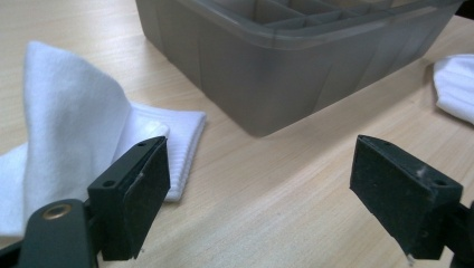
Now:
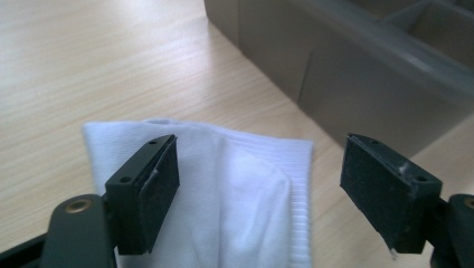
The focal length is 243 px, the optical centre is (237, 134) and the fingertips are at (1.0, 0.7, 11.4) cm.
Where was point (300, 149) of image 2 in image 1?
[192, 116]
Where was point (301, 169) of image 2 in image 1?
[188, 129]
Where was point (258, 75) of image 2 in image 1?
[177, 73]
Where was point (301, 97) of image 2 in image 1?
[202, 84]
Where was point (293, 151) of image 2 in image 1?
[186, 119]
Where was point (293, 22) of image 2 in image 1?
[184, 18]
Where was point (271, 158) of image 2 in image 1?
[166, 123]
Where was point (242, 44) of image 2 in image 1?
[165, 50]
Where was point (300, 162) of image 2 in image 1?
[189, 125]
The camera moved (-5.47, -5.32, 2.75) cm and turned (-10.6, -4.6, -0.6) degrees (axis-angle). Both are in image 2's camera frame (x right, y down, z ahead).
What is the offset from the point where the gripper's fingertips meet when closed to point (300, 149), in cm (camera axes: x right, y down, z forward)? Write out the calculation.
Same point in image 1: (192, 116)
Lens distortion: small
With the camera's turn undone = (192, 116) rotated by (10.6, 4.6, 0.6) degrees = (211, 70)
Shift in x = 211 − 300 = -89 px
Pixels from centre = 211 − 237 = -26 px
Depth = (focal length × move right − pixels from centre × move ahead) / shift = (243 × (-5.47) − (-26) × 2.75) / (-89) = (-1329.21 − (-71.5)) / (-89) = -1257.71 / (-89) = 14.1 cm
Right of the camera = (x − centre x) × depth / focal length = (300 − 237) × 14.1 / 243 = 3.7 cm
Down from the camera = (y − centre y) × depth / focal length = (149 − 134) × 14.1 / 243 = 0.9 cm
From the fingertips = (right, down, depth) − fingertips = (3.7, 0.9, 14.1) − (1.0, 0.7, 11.4) = (2.7, 0.2, 2.7) cm
If I closed now, would that point be between the fingertips? no
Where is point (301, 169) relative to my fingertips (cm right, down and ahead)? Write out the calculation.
Same point in image 1: (188, 129)
Lens distortion: small
With the camera's turn undone = (188, 129) rotated by (10.6, 4.6, 0.6) degrees = (208, 83)
Shift in x = 208 − 301 = -93 px
Pixels from centre = 208 − 237 = -29 px
Depth = (focal length × move right − pixels from centre × move ahead) / shift = (243 × (-5.47) − (-29) × 2.75) / (-93) = (-1329.21 − (-79.75)) / (-93) = -1249.46 / (-93) = 13.4 cm
Right of the camera = (x − centre x) × depth / focal length = (301 − 237) × 13.4 / 243 = 3.5 cm
Down from the camera = (y − centre y) × depth / focal length = (169 − 134) × 13.4 / 243 = 1.9 cm
From the fingertips = (right, down, depth) − fingertips = (3.5, 1.9, 13.4) − (1.0, 0.7, 11.4) = (2.5, 1.2, 2.0) cm
If I closed now, would that point be between the fingertips? no
